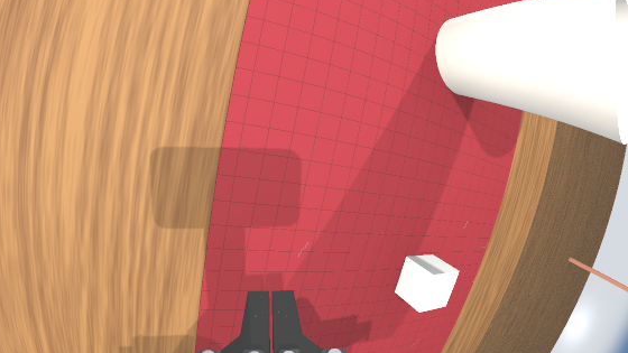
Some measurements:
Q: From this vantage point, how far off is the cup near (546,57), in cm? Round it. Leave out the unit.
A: 9
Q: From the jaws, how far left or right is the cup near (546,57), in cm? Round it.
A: right 11
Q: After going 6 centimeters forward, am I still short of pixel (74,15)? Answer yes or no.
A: No.
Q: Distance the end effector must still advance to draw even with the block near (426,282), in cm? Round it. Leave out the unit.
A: 3
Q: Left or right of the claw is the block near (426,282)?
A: right
